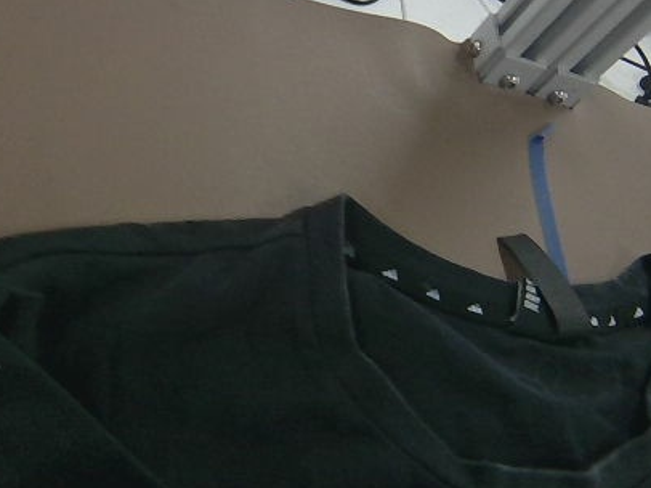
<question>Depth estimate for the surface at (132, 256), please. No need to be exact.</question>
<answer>Depth: 262 mm.</answer>
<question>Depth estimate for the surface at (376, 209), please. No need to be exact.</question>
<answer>Depth: 334 mm.</answer>
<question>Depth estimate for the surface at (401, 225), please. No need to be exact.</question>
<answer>Depth: 336 mm.</answer>
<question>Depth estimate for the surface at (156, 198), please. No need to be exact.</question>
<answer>Depth: 288 mm.</answer>
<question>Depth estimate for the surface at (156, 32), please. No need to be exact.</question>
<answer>Depth: 331 mm.</answer>
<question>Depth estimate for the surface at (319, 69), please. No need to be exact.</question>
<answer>Depth: 365 mm.</answer>
